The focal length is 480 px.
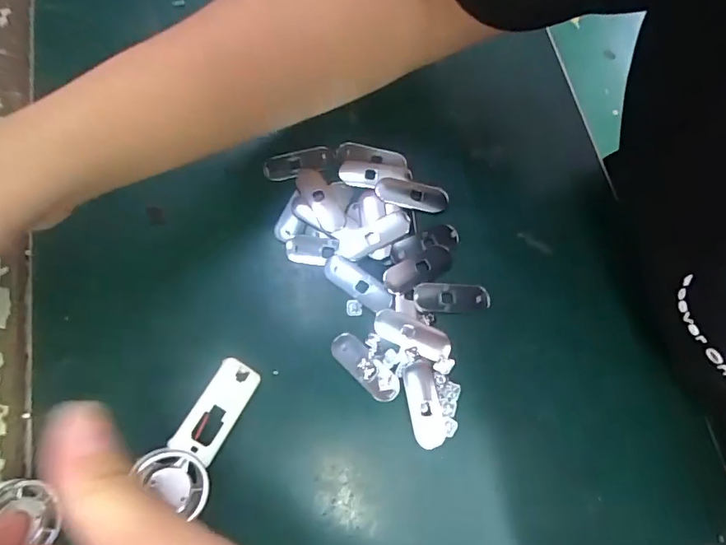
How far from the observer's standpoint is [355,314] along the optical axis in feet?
1.007

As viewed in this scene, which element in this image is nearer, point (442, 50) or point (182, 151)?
point (182, 151)

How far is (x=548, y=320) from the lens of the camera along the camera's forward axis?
31.2 centimetres

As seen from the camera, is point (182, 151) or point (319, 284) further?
point (319, 284)

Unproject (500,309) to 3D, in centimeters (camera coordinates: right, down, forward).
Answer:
(9.0, 2.4, 31.3)

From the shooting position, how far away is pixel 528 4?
0.899 ft

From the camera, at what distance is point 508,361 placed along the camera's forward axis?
305 mm

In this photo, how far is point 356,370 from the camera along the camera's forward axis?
11.60 inches

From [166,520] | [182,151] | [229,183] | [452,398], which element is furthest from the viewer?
[229,183]

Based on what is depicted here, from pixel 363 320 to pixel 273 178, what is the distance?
11.8 cm

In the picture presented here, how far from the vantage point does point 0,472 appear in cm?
26.6

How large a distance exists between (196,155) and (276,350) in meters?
0.125

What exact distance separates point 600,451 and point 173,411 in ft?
0.862

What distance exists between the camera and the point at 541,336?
12.18 inches

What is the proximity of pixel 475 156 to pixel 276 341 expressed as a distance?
0.196 metres

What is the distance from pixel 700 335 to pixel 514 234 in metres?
0.129

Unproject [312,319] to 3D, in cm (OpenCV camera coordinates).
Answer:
(-3.2, 3.0, 30.4)

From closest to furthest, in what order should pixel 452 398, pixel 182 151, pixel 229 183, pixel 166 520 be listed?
pixel 166 520 < pixel 182 151 < pixel 452 398 < pixel 229 183

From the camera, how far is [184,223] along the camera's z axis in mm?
315

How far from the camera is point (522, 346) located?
0.307 metres

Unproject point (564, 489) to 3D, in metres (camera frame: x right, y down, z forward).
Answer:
(0.121, 0.131, 0.287)

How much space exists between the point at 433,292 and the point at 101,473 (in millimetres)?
209

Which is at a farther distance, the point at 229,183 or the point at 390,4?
the point at 229,183
